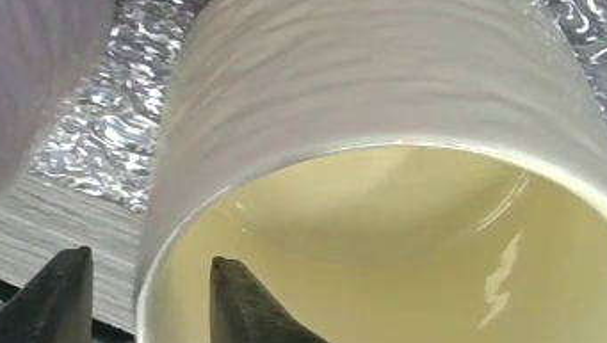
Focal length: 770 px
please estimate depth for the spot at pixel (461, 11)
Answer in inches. About 5.9 inches
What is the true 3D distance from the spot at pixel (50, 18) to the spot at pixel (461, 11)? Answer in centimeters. About 8.0 centimeters
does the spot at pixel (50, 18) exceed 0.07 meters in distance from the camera Yes
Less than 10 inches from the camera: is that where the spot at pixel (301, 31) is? Yes
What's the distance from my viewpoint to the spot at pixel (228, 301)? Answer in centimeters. About 11.4 centimeters
